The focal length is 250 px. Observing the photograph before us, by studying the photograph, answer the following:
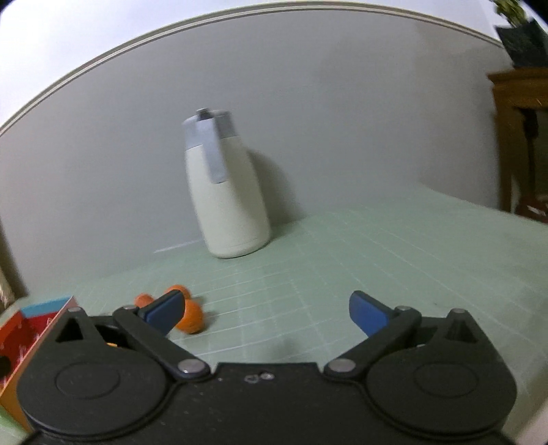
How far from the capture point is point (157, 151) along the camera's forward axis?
1.681ft

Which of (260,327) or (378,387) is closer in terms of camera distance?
(378,387)

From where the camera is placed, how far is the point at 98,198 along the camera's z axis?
20.47 inches

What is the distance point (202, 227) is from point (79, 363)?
0.43 meters

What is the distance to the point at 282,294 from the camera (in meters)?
0.31

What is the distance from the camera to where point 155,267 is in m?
0.51

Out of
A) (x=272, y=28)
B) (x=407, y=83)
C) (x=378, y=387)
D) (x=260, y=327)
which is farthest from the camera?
(x=407, y=83)

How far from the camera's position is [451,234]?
314 mm

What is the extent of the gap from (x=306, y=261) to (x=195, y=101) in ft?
1.35

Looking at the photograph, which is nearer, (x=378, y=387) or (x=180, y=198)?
(x=378, y=387)

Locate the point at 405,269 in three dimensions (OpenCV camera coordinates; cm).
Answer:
(16.9, 4.5, 28.0)

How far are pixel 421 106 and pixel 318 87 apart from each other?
30.7 cm

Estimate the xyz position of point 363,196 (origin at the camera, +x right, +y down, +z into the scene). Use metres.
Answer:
(0.234, -0.088, 0.591)

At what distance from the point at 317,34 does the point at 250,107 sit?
26.4 centimetres

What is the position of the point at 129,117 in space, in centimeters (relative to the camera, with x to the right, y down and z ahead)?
(-31.7, -26.5, 48.3)

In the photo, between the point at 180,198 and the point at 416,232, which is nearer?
the point at 416,232

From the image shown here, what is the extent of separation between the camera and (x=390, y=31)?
48.0cm

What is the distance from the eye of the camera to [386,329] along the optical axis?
0.07 m

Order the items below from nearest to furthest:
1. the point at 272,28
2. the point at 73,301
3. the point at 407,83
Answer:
1. the point at 73,301
2. the point at 272,28
3. the point at 407,83

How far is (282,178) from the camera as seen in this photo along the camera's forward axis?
559 millimetres

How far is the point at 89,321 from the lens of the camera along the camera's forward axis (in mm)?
70

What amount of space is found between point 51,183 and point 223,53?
0.55 m

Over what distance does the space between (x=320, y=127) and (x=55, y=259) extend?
0.79 metres
